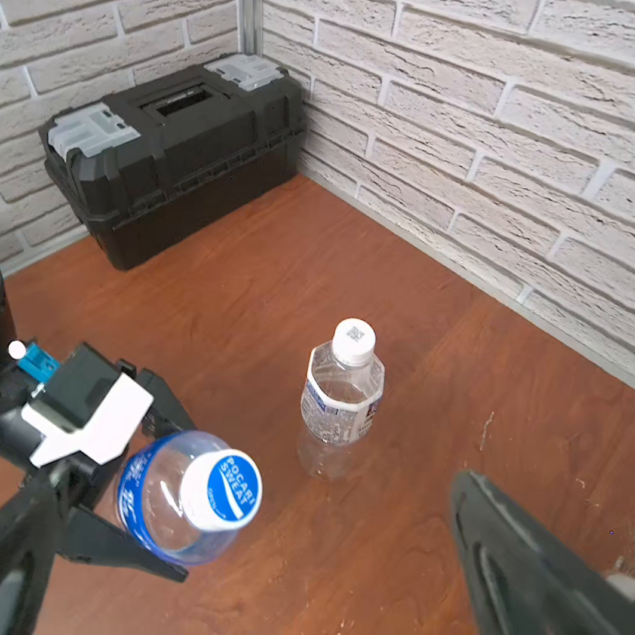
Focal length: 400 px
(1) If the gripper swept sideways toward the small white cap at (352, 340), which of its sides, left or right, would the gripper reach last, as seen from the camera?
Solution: right
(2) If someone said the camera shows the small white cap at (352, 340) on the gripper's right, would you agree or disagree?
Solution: agree
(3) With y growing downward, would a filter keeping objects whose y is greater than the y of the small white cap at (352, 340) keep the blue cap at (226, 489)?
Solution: yes
